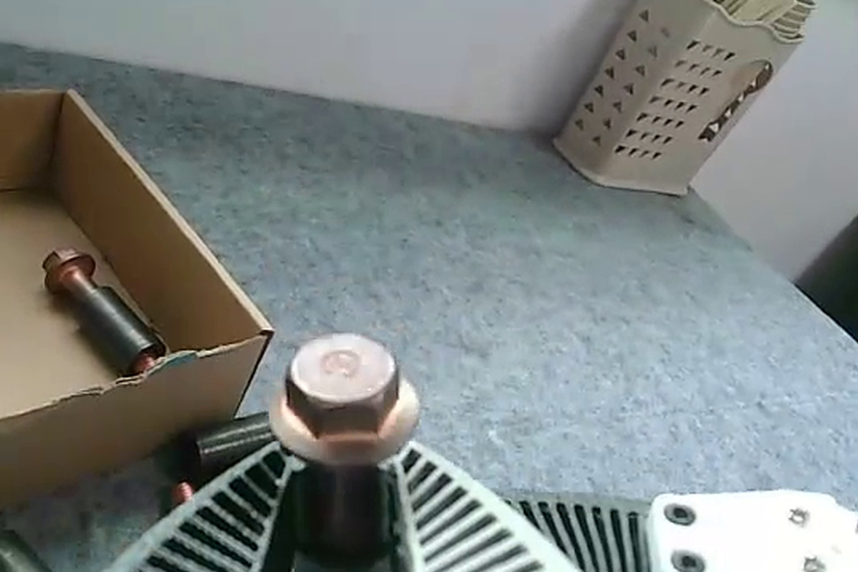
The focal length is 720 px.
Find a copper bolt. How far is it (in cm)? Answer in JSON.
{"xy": [347, 410], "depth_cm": 9.9}
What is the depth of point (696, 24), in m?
0.551
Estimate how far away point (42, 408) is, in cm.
19.7
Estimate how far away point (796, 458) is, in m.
0.398
